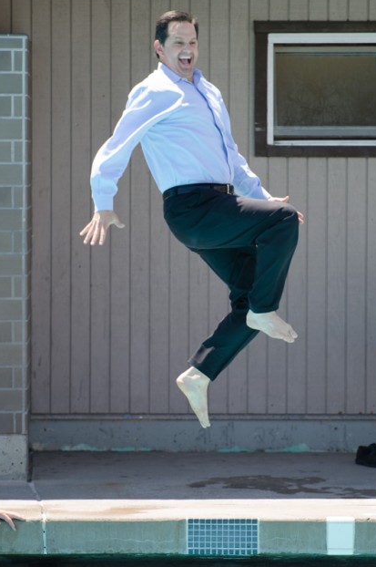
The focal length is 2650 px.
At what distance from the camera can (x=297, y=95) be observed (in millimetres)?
17840

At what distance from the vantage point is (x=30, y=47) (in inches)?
695

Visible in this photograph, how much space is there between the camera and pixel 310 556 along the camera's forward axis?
14.0m

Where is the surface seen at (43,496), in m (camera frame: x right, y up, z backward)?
(-0.84, -1.23, -15.35)

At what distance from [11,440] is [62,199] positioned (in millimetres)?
2285

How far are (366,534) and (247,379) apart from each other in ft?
14.3

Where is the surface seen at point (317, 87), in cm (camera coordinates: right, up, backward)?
(87, 131, -1776)

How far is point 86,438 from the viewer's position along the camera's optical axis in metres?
18.2

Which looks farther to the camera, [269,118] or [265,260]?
[269,118]

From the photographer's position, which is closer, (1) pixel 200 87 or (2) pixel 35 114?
(1) pixel 200 87

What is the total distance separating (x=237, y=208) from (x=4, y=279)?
4.94 metres

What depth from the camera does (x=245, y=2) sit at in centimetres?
1779

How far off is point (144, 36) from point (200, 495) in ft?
12.2

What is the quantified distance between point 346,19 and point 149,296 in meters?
2.32

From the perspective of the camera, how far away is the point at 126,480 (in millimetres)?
16334

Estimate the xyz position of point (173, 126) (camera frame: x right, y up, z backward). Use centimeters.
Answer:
(-6, 69, -1164)

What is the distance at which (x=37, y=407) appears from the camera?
18.3 meters

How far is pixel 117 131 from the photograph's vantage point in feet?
37.3

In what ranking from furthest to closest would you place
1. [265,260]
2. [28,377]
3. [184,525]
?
[28,377] > [184,525] > [265,260]

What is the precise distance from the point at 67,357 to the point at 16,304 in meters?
1.86

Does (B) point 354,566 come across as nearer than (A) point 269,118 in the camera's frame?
Yes

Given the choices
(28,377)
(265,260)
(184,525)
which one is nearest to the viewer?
(265,260)

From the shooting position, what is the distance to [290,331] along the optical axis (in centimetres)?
1198
